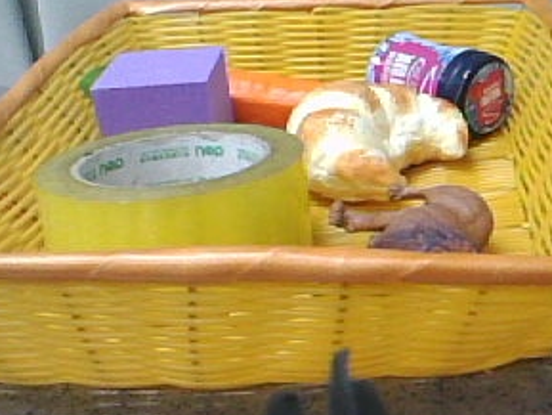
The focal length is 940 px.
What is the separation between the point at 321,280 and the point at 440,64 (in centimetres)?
27.9

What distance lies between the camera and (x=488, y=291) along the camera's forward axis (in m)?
0.28

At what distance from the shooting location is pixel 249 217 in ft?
1.16

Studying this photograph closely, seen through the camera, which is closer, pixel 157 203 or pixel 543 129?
pixel 157 203

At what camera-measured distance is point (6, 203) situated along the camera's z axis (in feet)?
1.38

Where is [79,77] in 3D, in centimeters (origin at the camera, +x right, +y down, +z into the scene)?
(-11.3, -7.4, 54.4)

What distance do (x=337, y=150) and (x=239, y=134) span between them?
54 millimetres

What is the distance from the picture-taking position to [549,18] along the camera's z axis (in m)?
0.54

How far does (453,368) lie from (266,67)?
346mm

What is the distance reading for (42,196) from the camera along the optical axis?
36.2 centimetres

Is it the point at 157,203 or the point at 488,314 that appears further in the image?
the point at 157,203

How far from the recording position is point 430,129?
48.9cm

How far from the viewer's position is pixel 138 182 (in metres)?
0.42

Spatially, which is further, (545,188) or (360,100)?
(360,100)

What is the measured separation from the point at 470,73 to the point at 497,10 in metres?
0.12

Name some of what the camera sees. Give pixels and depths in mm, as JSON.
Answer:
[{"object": "tape", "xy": [174, 190], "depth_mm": 347}, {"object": "small jar", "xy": [445, 79], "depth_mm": 512}, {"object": "croissant", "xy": [371, 136], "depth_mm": 460}, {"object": "purple block", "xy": [163, 88], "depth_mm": 471}, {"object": "yellow basket", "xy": [239, 312], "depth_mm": 286}]

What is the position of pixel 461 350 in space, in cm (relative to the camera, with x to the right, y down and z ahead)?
(6.0, 4.7, 30.4)

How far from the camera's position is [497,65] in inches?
20.26
